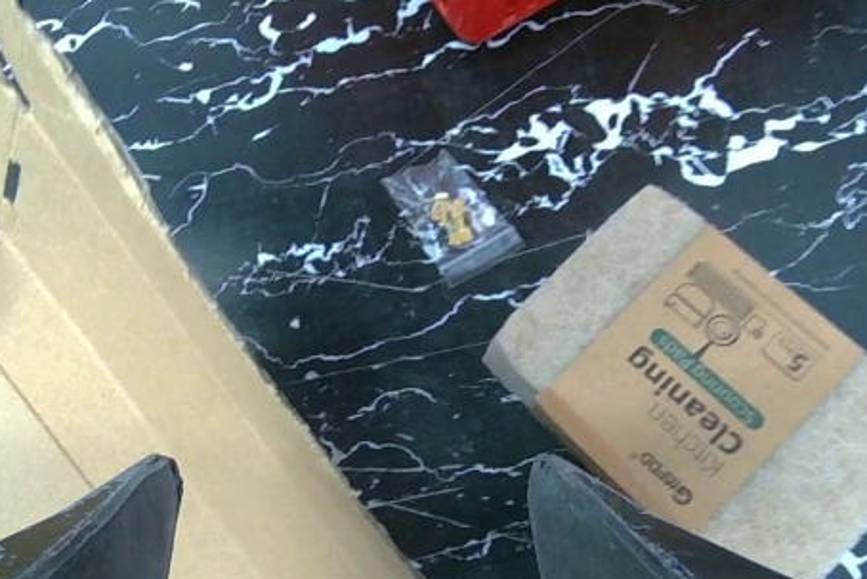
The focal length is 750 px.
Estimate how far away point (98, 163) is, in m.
0.16
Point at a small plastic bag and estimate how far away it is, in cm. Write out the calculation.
Location: (461, 230)
Edge pixels: (421, 164), (485, 266)
Size in pixels = sqrt((485 - 421)^2 + (266 - 164)^2) = 120 px
Physical size: about 5.9 cm
Depth = focal length * physical size / size in pixels = 750 * 5.9 / 120 = 36.9 cm
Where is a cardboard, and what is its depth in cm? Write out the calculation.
Location: (720, 360)
Edge pixels: (624, 310), (773, 450)
Size in pixels = sqrt((773 - 624)^2 + (450 - 310)^2) = 204 px
Physical size: about 7.5 cm
Depth = focal length * physical size / size in pixels = 750 * 7.5 / 204 = 27.6 cm
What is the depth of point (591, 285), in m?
0.30
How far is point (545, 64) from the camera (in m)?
0.38
